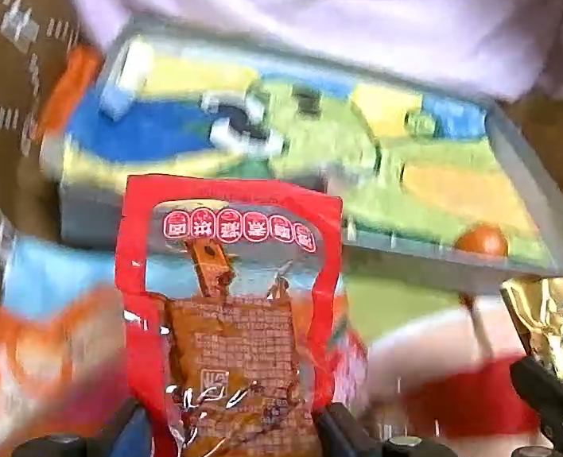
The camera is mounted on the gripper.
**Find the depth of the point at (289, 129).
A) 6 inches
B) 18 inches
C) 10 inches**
B

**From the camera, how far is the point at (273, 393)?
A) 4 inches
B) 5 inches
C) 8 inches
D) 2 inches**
B

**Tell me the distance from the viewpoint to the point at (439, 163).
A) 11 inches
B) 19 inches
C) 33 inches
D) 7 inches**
B

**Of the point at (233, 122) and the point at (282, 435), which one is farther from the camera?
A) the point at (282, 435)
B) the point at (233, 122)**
B

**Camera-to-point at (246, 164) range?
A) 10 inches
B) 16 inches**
B

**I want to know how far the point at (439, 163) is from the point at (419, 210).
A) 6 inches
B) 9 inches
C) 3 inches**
C

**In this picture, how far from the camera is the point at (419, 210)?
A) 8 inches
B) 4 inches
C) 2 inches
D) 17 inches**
D

